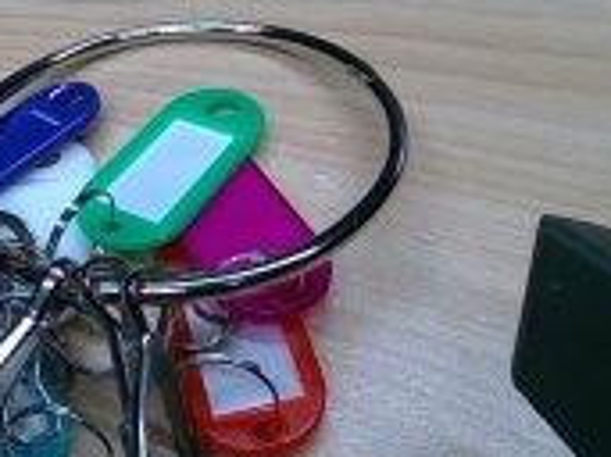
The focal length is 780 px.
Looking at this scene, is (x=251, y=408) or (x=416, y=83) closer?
(x=251, y=408)

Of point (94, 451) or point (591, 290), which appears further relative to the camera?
point (94, 451)

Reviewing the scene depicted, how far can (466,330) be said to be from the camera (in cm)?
13.3

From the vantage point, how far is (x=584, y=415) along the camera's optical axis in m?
0.089

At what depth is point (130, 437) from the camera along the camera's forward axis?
104 millimetres

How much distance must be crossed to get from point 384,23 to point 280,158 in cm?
4.6

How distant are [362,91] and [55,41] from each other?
7.3cm

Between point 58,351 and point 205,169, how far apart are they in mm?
44

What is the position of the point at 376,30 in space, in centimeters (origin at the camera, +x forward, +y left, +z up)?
(17.8, -1.5, 4.4)

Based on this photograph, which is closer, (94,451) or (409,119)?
(94,451)

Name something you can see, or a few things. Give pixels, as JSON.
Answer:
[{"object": "ring", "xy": [398, 155]}]

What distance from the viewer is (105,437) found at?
0.112 metres

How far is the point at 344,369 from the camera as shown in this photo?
0.128 meters

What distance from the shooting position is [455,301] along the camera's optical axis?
0.136m

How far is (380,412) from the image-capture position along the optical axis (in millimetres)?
124

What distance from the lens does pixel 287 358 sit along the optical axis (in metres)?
0.124

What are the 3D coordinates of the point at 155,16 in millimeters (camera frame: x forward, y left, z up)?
(183, 36, 51)

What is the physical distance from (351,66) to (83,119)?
5.5 cm
